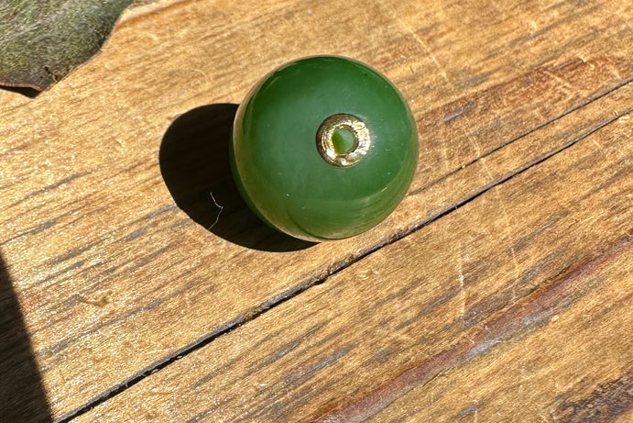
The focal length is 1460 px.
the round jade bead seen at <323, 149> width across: 1.4 centimeters
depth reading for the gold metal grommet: 10.7 centimeters
